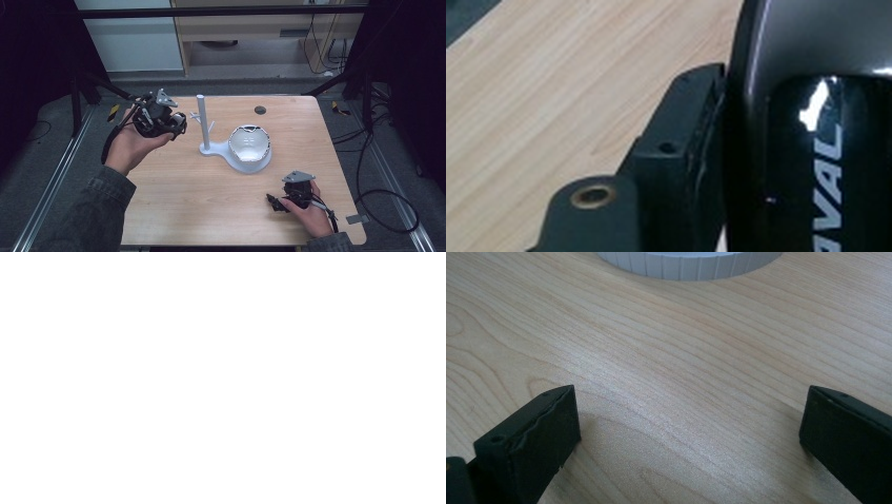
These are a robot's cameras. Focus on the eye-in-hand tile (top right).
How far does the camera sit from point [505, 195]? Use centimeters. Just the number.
43.5
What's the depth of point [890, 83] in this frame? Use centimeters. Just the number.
8.5
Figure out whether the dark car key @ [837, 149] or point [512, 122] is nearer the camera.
dark car key @ [837, 149]
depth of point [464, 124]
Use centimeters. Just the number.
47.1
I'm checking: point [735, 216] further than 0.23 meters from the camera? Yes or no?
no
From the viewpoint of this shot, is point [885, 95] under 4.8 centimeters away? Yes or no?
no
